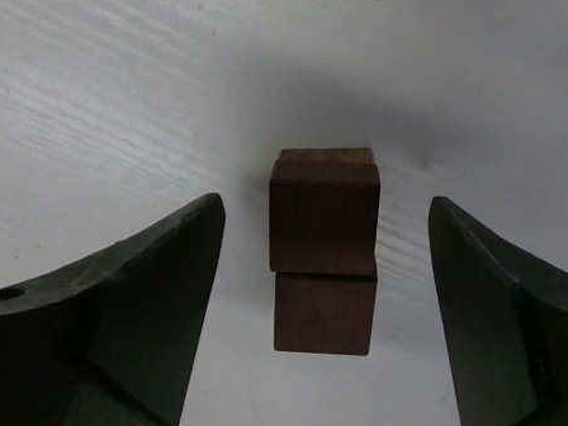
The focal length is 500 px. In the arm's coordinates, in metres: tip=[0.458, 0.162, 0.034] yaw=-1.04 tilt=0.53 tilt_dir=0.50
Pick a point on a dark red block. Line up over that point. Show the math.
Dark red block: pixel (325, 312)
Spot straight below the gripper: (323, 207)
Offset right in the picture: about 0.000 m
Offset up in the picture: about -0.028 m
Picture right, in the arm's axes = (cos(yaw), sin(yaw)) = (cos(-1.04), sin(-1.04)) = (0.506, -0.862)
Picture up, in the arm's axes = (-sin(yaw), cos(yaw)) = (0.862, 0.506)
Move = offset right * picture right + offset up * picture up = 0.000 * (0.506, -0.862) + (-0.028) * (0.862, 0.506) = (-0.024, -0.014) m
Target = tip + move = (0.458, 0.162) + (-0.024, -0.014) = (0.434, 0.148) m
Distance to move = sqrt((-0.024)^2 + (-0.014)^2) = 0.028 m
Lined up before the move (within 0.02 m)? 0.028 >= 0.02, so no
